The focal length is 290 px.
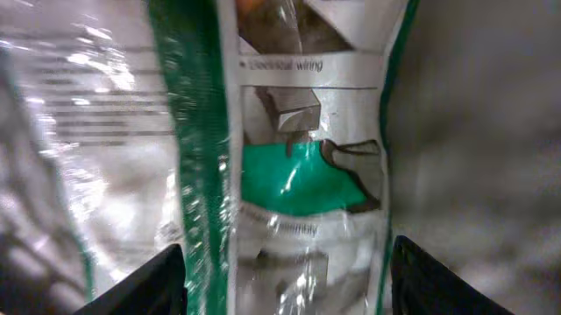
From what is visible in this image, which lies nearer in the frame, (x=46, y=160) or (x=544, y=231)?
(x=544, y=231)

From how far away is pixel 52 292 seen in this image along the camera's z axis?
160 millimetres

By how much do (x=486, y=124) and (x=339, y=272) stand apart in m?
0.07

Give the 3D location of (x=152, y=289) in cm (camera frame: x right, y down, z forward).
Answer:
(-3.3, 3.3, 7.2)

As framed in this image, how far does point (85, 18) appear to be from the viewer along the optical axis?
0.10 metres

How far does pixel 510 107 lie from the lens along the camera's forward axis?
87 mm

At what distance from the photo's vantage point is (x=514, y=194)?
96 mm

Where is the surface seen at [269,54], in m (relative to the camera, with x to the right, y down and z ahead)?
(-0.003, -0.031, 0.085)

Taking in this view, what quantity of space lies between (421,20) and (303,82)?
0.04 meters

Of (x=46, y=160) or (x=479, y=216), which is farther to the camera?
(x=46, y=160)

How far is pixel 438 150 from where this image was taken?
0.10 m

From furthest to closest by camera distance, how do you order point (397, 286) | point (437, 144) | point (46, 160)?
1. point (46, 160)
2. point (437, 144)
3. point (397, 286)

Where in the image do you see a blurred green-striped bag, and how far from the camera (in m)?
(306, 175), 0.091 m

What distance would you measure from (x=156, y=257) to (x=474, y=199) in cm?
10.6

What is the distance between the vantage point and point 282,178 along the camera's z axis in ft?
0.30

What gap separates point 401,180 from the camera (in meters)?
0.10

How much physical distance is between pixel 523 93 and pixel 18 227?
22.7cm

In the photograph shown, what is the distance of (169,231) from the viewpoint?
11.0cm
